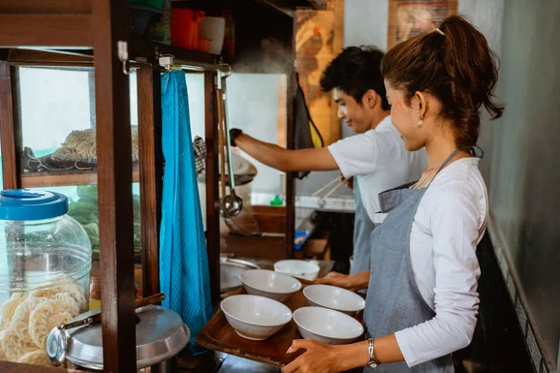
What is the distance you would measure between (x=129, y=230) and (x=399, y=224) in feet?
2.53

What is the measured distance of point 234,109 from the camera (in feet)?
10.8

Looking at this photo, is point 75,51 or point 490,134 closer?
point 75,51

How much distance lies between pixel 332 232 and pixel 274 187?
77 centimetres

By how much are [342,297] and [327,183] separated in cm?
295

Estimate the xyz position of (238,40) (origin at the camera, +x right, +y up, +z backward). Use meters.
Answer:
(-0.22, 0.77, -2.93)

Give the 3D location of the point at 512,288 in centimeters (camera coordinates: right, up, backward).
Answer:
(109, -48, -261)

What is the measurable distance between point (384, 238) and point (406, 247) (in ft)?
0.41

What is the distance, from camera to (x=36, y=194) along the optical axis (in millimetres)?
1405

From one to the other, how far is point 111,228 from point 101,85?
0.93 ft

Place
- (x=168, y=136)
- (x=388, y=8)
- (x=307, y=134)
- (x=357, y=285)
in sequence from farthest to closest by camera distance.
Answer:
(x=388, y=8) > (x=307, y=134) > (x=357, y=285) > (x=168, y=136)

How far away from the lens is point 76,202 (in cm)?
190

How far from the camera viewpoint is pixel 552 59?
6.94ft

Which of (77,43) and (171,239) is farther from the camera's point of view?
(171,239)

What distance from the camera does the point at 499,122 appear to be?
363 cm

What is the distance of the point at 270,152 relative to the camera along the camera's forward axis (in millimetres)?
2628

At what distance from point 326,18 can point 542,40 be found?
2.60 metres

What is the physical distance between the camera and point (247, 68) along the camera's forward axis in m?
2.95

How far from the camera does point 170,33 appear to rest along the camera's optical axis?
5.67ft

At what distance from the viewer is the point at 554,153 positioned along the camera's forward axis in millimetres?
2009

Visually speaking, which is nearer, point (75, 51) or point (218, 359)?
point (75, 51)

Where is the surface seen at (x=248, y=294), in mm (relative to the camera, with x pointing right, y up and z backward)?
(-113, -387, -2005)

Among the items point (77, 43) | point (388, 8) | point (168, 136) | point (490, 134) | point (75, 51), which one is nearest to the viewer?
point (77, 43)
